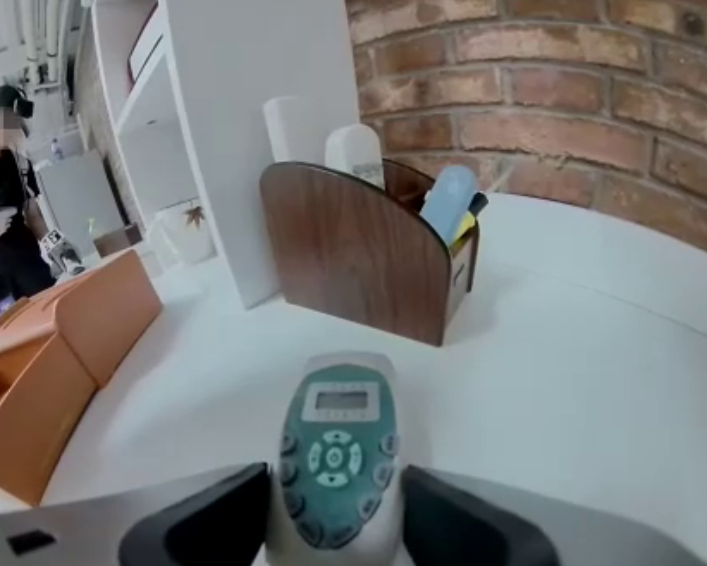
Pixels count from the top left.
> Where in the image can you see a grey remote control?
(x=338, y=465)
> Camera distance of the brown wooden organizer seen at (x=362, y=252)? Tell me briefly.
7.0in or so.
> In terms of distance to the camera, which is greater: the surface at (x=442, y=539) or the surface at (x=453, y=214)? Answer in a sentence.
My answer is the surface at (x=453, y=214).
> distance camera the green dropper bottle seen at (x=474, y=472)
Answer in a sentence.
The camera can't see the green dropper bottle from here.
